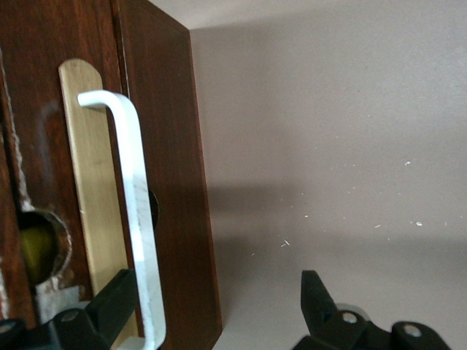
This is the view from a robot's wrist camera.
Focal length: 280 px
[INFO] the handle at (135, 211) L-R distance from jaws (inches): left by 1.8
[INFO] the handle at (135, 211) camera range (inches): 6.3
